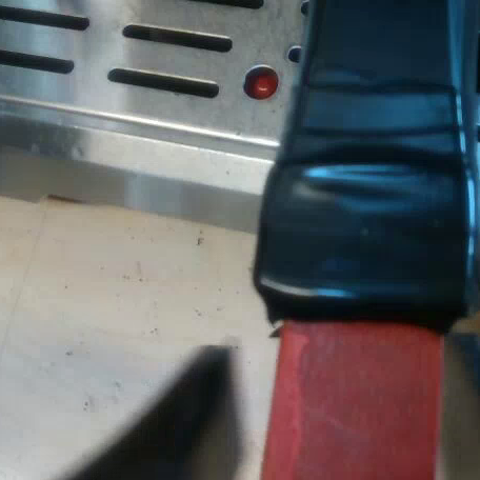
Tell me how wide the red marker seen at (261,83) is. 0.010 meters
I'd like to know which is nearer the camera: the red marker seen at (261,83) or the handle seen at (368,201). The handle
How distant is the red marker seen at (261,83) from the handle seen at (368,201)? 0.127 meters
